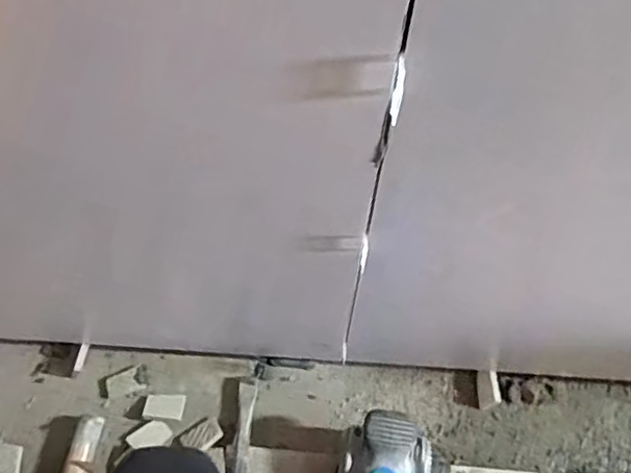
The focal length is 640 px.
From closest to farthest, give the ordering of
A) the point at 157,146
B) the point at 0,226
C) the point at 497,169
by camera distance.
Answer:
the point at 0,226 → the point at 157,146 → the point at 497,169

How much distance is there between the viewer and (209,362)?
880mm

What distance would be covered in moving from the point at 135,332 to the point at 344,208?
32.7 centimetres

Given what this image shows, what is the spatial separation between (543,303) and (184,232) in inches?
19.29

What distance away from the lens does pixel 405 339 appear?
88.3 cm

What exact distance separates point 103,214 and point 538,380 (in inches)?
24.02

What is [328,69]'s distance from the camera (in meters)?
0.301

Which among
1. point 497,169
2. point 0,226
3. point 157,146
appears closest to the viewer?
point 0,226

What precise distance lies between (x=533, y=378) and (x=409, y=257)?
9.19 inches

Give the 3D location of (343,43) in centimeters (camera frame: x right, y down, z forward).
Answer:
(1.2, -8.6, 28.3)

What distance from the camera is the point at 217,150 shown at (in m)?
0.812

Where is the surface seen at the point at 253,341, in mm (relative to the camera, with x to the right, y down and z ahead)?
(-88, 148, 902)

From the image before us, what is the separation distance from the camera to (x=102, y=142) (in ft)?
2.401

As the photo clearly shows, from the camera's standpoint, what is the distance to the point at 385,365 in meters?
0.885

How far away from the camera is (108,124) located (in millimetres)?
726

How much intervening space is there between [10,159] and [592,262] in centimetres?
70.9

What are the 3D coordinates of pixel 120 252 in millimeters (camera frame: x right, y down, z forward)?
(-247, 20, 807)

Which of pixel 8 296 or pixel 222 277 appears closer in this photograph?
pixel 8 296

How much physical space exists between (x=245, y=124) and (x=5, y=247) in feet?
1.032

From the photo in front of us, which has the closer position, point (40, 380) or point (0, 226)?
point (0, 226)

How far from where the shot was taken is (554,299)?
2.803 feet

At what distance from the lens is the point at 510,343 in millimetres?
862

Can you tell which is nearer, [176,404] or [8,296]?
[8,296]
